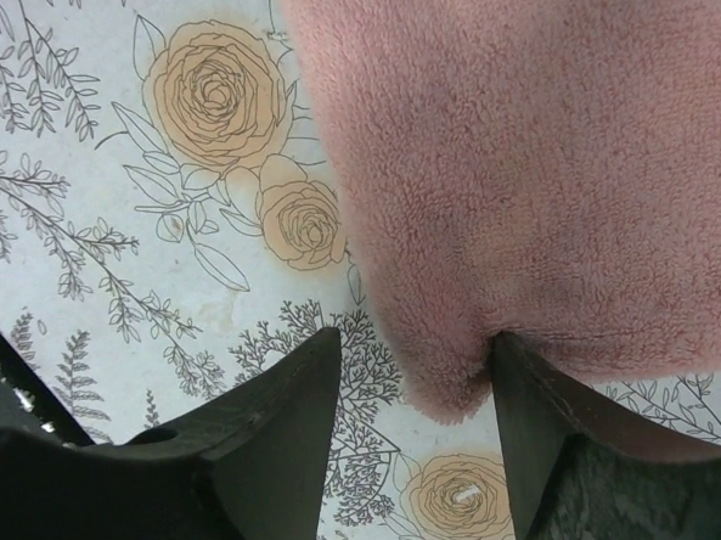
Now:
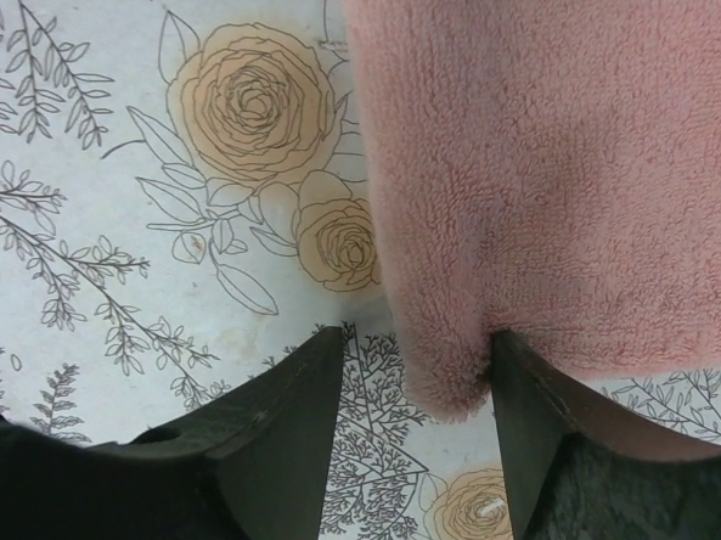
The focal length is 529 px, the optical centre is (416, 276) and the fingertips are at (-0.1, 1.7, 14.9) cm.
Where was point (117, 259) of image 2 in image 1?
[113, 238]
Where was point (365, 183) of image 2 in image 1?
[318, 165]
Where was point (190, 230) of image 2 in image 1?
[169, 212]
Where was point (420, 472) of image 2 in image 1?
[392, 451]
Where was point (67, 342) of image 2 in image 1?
[79, 311]
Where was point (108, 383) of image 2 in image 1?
[113, 349]
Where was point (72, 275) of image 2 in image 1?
[79, 252]
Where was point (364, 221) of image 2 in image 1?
[320, 203]
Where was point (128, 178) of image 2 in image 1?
[116, 165]
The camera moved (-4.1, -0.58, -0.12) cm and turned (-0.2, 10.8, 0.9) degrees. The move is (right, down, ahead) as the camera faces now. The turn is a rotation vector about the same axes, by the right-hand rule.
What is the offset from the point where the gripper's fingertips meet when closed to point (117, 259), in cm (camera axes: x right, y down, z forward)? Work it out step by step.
In image 1: (113, 238)
Lens distortion: small
Corrected for the turn = (113, 238) rotated by (0.2, -10.8, -0.9) degrees = (-38, 237)
Disparity in x = -38 - 117 = -155 px
Pixels from centre = -38 - 416 = -454 px
Depth = (focal length * move right - pixels from centre * move ahead) / disparity = (529 * (-4.1) - (-454) * (-0.12)) / (-155) = (-2168.9 - 54.48) / (-155) = -2223.38 / (-155) = 14.3 cm
Right of the camera = (x - centre x) * depth / focal length = (117 - 416) * 14.3 / 529 = -8.1 cm
Down from the camera = (y - centre y) * depth / focal length = (259 - 276) * 14.3 / 529 = -0.5 cm
Offset = (right, down, depth) - fingertips = (-8.1, -0.5, 14.3) - (-0.1, 1.7, 14.9) = (-8.0, -2.2, -0.6) cm
Between the fingers? no
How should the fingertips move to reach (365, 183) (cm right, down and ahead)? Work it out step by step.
In image 1: (318, 165)
Lens distortion: small
Corrected for the turn = (318, 165) rotated by (0.2, -10.8, -0.9) degrees = (208, 159)
Disparity in x = 208 - 365 = -157 px
Pixels from centre = 208 - 416 = -208 px
Depth = (focal length * move right - pixels from centre * move ahead) / disparity = (529 * (-4.1) - (-208) * (-0.12)) / (-157) = (-2168.9 - 24.96) / (-157) = -2193.86 / (-157) = 14.0 cm
Right of the camera = (x - centre x) * depth / focal length = (365 - 416) * 14.0 / 529 = -1.3 cm
Down from the camera = (y - centre y) * depth / focal length = (183 - 276) * 14.0 / 529 = -2.5 cm
Offset = (right, down, depth) - fingertips = (-1.3, -2.5, 14.0) - (-0.1, 1.7, 14.9) = (-1.2, -4.2, -0.9) cm
Between the fingers? no
